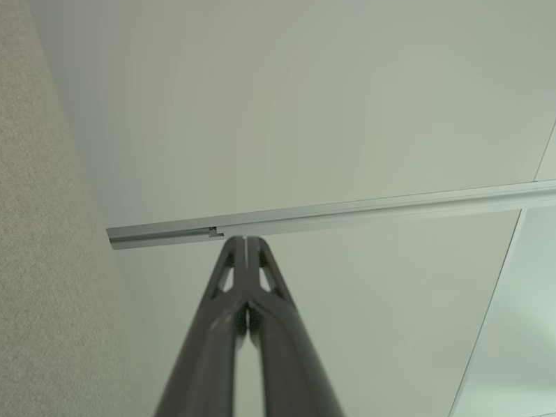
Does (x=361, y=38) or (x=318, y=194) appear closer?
(x=361, y=38)

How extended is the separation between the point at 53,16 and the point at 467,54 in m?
0.730

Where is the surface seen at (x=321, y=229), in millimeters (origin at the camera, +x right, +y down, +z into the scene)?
(102, 49, 811)

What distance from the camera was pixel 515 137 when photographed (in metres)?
0.767

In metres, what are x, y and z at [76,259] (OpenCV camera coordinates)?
(-0.188, 0.048, 0.304)

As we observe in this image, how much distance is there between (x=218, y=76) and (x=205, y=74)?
0.024 metres

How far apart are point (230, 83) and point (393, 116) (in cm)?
32.7

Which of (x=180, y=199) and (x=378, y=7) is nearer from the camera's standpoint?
(x=378, y=7)

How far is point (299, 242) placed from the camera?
2.692 ft

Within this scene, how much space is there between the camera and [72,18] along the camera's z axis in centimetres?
53.4

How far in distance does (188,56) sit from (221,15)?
87 mm

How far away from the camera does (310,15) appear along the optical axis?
1.954 ft

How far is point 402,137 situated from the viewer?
0.727m

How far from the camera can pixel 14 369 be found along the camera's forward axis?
0.651 ft

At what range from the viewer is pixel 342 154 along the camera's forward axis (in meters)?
0.727

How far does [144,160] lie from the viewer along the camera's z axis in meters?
0.664

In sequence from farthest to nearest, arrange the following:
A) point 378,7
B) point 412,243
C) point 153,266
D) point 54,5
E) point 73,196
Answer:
point 412,243
point 153,266
point 378,7
point 54,5
point 73,196

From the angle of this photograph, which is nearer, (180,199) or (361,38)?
(361,38)

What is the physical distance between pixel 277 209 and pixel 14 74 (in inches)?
22.37

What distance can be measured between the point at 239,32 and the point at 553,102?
664 mm

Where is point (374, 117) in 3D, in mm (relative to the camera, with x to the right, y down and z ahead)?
(191, -180, 699)

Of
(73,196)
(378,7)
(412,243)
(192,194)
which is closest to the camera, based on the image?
(73,196)

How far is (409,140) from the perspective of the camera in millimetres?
734
